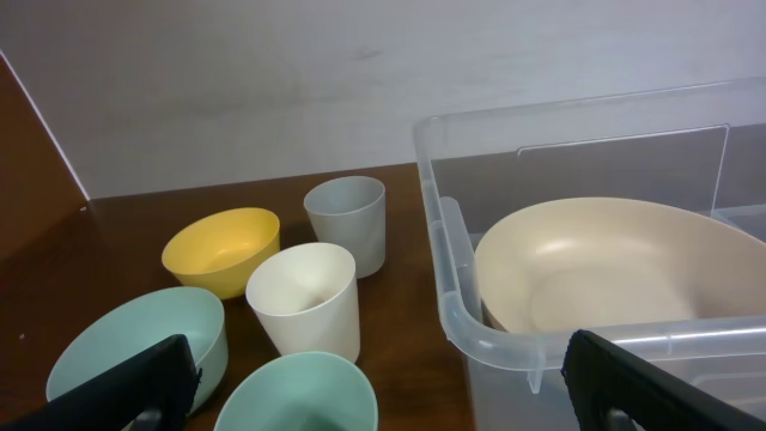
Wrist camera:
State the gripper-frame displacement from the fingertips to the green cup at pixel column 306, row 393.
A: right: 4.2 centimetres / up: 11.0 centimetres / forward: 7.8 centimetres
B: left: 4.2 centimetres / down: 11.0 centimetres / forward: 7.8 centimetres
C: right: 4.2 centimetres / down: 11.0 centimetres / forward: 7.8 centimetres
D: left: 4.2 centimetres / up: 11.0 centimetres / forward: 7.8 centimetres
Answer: B
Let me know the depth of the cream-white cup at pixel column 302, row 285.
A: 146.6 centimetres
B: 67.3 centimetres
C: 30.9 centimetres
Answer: C
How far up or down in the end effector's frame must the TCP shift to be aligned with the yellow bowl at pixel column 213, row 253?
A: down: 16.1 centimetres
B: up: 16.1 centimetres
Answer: A
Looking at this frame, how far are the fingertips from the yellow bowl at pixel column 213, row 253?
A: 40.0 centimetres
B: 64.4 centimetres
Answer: A
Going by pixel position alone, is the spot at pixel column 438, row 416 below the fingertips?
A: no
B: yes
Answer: B
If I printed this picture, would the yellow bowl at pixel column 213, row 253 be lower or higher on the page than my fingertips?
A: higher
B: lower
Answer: A
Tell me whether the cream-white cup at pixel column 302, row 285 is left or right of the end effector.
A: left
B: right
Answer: A
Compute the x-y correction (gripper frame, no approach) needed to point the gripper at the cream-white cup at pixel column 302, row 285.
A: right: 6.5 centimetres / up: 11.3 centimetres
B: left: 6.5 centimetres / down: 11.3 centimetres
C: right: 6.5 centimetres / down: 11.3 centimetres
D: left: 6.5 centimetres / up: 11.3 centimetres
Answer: B
